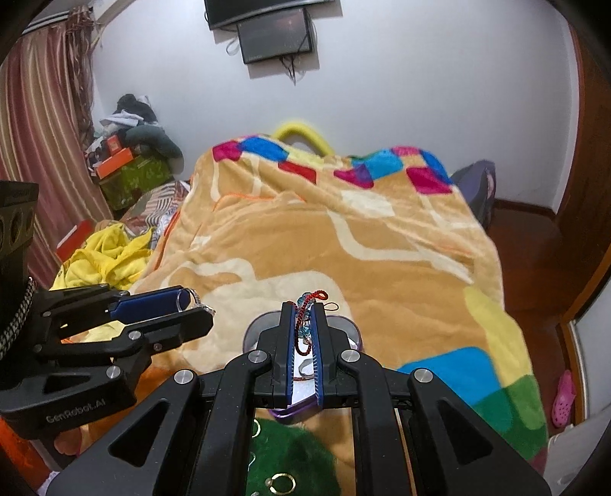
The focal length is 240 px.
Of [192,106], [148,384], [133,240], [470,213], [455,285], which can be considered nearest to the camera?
[148,384]

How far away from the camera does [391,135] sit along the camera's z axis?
1.165 m

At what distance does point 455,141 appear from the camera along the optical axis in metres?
1.058

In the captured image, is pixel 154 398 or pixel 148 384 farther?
pixel 148 384

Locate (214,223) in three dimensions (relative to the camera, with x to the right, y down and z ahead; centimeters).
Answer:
(-17.5, -6.1, 47.8)

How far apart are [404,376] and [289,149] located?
2.423 feet

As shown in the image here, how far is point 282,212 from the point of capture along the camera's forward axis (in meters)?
0.340

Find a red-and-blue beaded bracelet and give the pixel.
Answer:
[307, 301]

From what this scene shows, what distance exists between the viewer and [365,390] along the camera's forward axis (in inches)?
2.44

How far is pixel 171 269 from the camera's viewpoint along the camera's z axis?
332 millimetres

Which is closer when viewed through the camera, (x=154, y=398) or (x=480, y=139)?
(x=154, y=398)

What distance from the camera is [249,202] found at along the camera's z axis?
50.2 centimetres

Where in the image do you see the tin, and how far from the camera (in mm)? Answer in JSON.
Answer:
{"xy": [354, 328], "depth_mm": 186}

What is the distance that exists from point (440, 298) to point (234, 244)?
0.271 metres

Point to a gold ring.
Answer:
(282, 482)

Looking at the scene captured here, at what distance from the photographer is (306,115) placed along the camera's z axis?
1.207 meters

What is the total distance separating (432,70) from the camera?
0.825 m

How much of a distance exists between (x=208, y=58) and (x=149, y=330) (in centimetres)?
161.8

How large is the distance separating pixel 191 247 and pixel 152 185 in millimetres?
1355

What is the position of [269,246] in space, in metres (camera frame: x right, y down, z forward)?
(-0.036, -0.008, 0.304)
